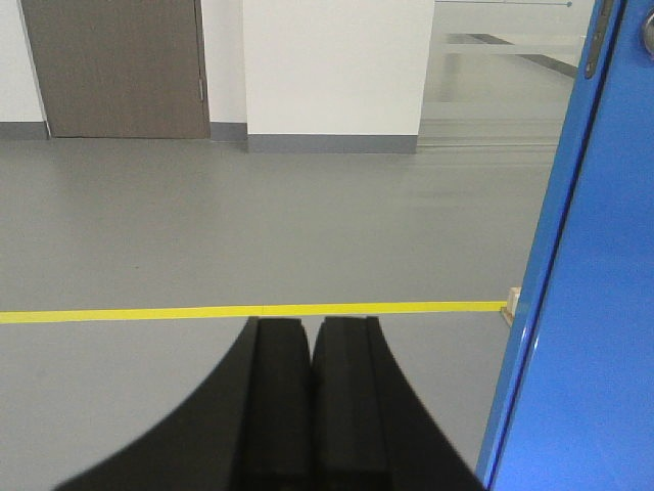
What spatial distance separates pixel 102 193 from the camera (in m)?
2.392

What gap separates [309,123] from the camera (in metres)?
2.835

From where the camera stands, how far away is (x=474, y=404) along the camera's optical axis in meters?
1.288

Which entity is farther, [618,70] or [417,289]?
[417,289]

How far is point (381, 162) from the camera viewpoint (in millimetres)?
2783

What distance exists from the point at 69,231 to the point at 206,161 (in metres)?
0.899

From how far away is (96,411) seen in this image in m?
1.259

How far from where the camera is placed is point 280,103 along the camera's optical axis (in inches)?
109.51

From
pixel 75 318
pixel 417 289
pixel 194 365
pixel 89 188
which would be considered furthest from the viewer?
pixel 89 188

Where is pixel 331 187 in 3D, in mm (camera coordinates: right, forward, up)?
(83, 2480, 177)

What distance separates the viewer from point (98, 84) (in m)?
2.951

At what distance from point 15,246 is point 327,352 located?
2.199 m

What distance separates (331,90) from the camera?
9.038 ft

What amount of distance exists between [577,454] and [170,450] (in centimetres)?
92.7

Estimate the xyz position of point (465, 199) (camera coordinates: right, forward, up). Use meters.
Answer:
(0.703, 2.361, 0.111)

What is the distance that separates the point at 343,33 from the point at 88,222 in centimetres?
154.9

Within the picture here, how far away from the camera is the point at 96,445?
1.172 meters

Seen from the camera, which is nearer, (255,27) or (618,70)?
(618,70)

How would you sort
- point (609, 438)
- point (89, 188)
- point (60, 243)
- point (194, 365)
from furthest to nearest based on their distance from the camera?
point (89, 188) → point (60, 243) → point (194, 365) → point (609, 438)

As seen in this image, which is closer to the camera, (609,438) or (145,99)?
(609,438)

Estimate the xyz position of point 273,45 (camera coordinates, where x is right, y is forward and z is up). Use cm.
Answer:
(-21.5, 263.5, 92.7)

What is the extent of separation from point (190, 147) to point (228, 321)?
1.652 metres

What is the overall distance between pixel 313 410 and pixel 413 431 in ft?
0.058
